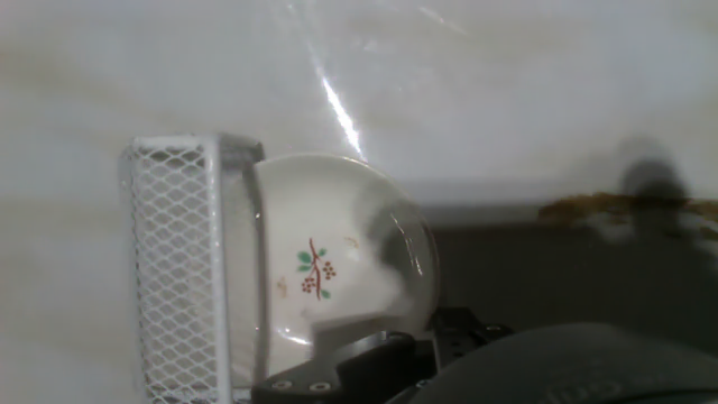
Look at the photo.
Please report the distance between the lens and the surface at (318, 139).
0.222 m
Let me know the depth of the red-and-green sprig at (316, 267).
0.225 m
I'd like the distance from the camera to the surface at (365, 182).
0.222 m
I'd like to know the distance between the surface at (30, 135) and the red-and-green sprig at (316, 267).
0.138 m
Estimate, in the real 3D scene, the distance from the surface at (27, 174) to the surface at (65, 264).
0.043 m
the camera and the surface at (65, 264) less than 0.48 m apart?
Yes
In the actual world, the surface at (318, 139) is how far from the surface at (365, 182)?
0.028 m
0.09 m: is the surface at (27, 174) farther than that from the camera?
Yes
